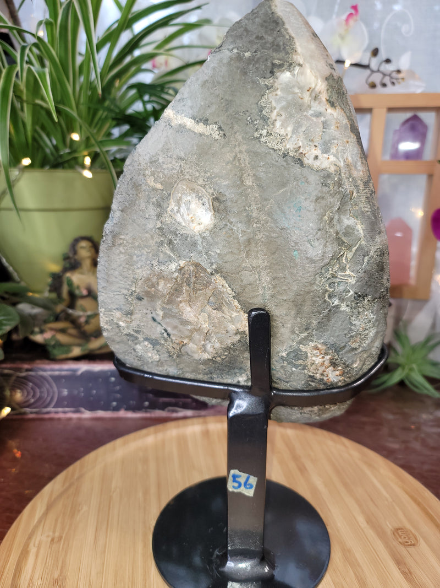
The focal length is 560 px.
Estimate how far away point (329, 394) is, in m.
0.447
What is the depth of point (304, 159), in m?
0.410
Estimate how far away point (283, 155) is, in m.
0.411
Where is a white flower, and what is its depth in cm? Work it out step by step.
Location: (345, 36)
Endpoints: (342, 60), (351, 6)
Span in pixels = sqrt((351 - 342)**2 + (60 - 6)**2) = 55 px
Actual span ~ 7.2 cm
Depth = focal length * actual span / span in pixels = 560 * 7.2 / 55 = 73.3 cm
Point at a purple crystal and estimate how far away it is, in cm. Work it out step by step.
Location: (410, 139)
Endpoints: (400, 158), (419, 117)
Span in pixels = sqrt((419 - 400)**2 + (158 - 117)**2) = 45 px
Actual span ~ 6.2 cm
Depth = focal length * actual span / span in pixels = 560 * 6.2 / 45 = 77.2 cm
